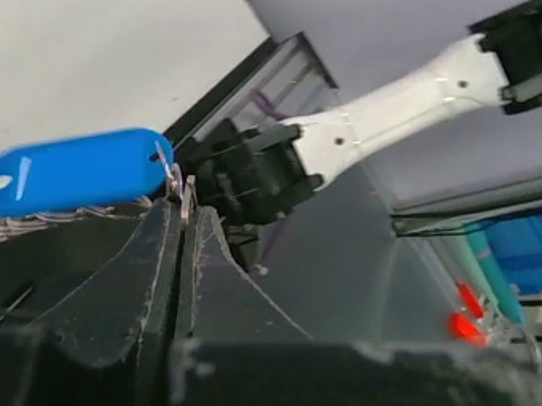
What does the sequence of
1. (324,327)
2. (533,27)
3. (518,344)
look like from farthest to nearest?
(518,344) > (324,327) > (533,27)

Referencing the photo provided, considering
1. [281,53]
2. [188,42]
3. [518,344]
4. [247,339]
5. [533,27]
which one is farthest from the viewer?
[518,344]

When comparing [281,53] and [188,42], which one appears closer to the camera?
[188,42]

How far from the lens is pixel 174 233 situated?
0.12m

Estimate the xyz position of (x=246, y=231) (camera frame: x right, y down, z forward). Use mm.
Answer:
(-27, 29, 673)

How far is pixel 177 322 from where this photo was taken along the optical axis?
81 millimetres

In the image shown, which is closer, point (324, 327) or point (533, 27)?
point (533, 27)

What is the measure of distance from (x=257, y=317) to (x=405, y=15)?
72.4cm

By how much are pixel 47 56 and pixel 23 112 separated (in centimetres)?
6.3

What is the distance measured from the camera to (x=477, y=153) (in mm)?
806

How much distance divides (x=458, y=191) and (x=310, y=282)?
0.25 m

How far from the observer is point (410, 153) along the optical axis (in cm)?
85.2

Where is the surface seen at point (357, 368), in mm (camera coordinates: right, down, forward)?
(4, 8, 34)

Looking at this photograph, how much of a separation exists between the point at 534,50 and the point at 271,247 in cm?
33.1

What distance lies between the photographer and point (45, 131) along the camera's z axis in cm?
53.7

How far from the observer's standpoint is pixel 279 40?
0.84m

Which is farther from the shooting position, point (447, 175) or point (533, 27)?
point (447, 175)

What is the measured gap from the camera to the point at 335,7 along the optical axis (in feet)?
2.56

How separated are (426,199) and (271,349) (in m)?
0.86

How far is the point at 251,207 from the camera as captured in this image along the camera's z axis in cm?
53.9

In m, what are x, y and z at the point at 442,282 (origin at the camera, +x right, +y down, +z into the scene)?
(0.245, 0.113, 0.948)

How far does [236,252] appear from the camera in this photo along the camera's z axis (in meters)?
0.66

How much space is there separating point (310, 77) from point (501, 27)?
0.32 metres
